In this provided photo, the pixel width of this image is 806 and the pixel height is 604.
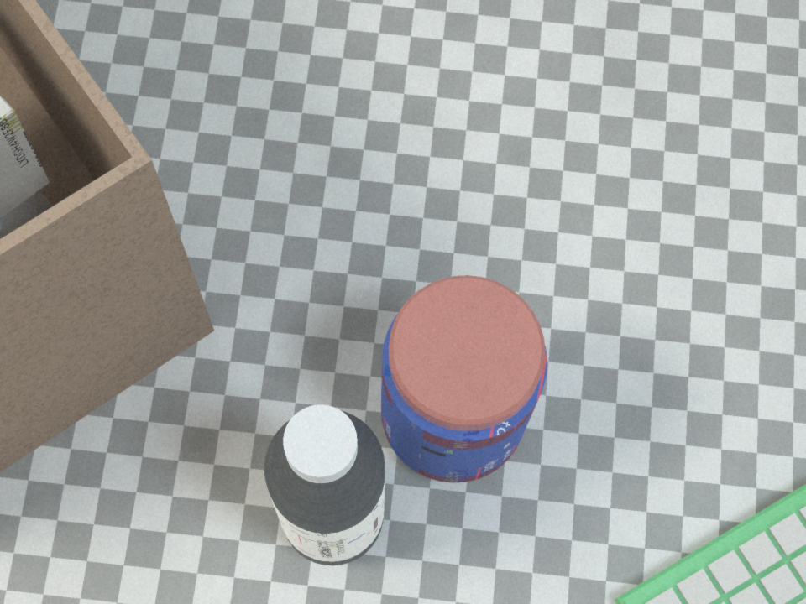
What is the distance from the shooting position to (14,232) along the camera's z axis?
1.729ft

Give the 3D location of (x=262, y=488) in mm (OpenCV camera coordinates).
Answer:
(-74, 98, 718)

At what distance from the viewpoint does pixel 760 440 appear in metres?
0.732

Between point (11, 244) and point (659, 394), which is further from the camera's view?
point (659, 394)

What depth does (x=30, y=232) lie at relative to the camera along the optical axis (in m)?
0.527

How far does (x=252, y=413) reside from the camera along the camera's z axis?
731 millimetres

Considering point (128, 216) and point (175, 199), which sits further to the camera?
point (175, 199)

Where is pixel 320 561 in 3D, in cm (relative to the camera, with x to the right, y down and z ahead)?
(-4.2, 13.2, 69.7)

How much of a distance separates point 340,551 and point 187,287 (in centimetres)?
14.9

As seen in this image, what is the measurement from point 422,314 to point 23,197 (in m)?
0.195

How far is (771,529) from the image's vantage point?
2.294 feet

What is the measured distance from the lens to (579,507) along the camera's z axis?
718mm

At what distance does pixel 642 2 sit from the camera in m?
0.818

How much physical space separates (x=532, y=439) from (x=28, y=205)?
0.286 m

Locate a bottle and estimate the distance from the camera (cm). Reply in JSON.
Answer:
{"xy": [327, 484], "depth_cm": 57.1}

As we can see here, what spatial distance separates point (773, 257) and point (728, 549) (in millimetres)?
171

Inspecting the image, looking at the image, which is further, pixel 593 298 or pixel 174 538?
pixel 593 298

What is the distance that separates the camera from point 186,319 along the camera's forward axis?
70.5cm
